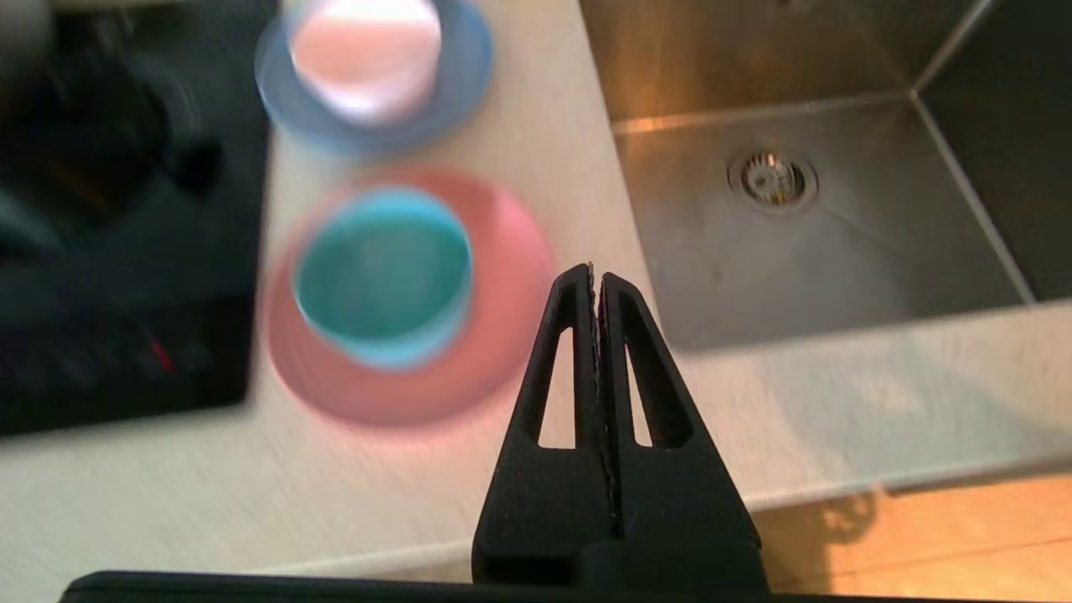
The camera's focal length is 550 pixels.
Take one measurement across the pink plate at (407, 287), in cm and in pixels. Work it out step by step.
Actual size ~ 18.4 cm
Opposite edges: (364, 424), (445, 170)
Apparent size = sqrt((445 - 364)**2 + (424 - 170)**2) = 267 px
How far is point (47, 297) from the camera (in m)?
0.380
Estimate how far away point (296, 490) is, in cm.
32.9
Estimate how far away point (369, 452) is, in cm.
33.8
